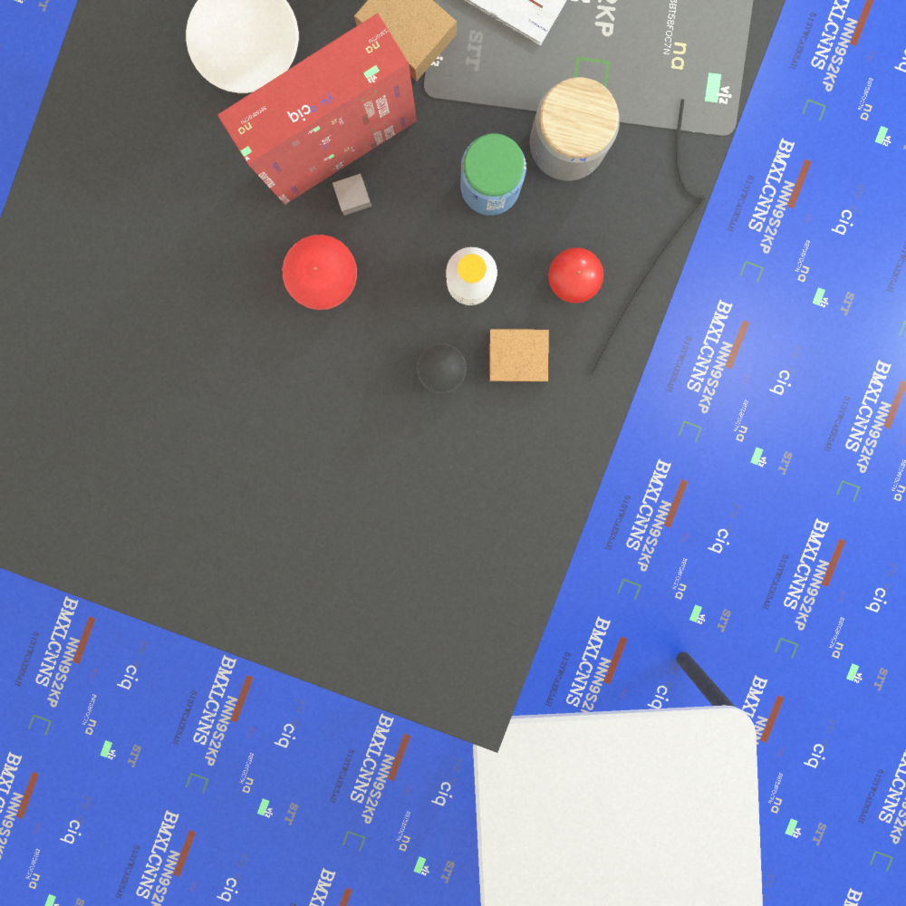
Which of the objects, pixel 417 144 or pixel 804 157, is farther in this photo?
pixel 804 157

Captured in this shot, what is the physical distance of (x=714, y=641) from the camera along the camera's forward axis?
241.0 cm

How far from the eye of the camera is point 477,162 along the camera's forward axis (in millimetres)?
1320

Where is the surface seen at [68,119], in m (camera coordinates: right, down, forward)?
(-0.445, -0.386, 1.458)

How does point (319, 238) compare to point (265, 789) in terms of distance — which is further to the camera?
point (265, 789)

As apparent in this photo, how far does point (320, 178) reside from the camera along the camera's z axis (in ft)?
4.74

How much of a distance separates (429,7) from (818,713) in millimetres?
1599

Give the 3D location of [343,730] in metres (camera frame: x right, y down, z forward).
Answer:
(-0.210, 0.533, 2.420)

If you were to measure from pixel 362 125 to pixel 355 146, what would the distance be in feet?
0.23

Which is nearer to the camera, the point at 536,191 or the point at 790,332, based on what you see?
the point at 536,191

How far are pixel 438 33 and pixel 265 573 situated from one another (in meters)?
0.64

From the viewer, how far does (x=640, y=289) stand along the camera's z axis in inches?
57.45

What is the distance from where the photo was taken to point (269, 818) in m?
2.43

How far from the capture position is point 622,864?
6.443ft

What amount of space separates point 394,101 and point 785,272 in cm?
127.0

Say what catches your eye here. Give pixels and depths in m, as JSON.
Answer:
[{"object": "box", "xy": [324, 110], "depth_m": 1.198}]

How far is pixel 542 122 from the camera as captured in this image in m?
1.32

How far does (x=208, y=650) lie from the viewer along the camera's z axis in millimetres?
2414
